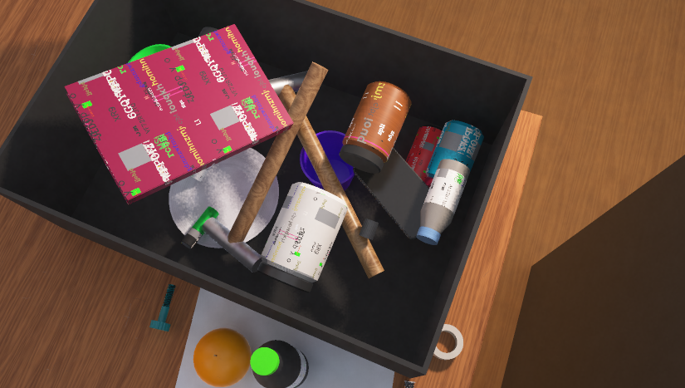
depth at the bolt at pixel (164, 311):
89cm
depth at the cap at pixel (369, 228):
81cm
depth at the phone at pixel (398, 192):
85cm
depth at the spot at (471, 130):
86cm
